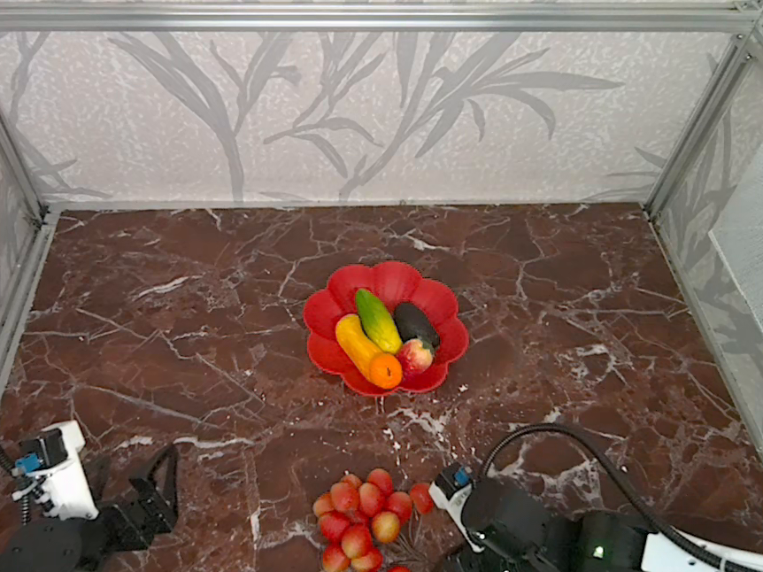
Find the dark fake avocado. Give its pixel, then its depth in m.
(411, 322), 1.021 m
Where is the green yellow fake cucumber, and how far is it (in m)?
(376, 322), 1.022 m
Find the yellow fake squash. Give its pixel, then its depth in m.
(351, 336), 1.009 m
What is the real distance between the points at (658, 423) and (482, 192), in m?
0.517
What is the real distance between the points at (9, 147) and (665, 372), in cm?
114.3
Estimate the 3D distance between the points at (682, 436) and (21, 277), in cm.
112.0
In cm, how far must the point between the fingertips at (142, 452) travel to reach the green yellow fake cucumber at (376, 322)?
43.6
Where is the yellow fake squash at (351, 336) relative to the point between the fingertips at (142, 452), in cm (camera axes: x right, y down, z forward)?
24.5, -9.5, 29.7
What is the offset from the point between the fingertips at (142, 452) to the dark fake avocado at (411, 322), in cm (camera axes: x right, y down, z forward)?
33.8, -11.4, 30.9
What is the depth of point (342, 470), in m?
0.911
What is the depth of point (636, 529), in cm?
58.4
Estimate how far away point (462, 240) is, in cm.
119.0
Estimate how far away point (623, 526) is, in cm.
59.3
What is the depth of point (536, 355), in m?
1.038
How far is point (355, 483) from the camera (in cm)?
86.1
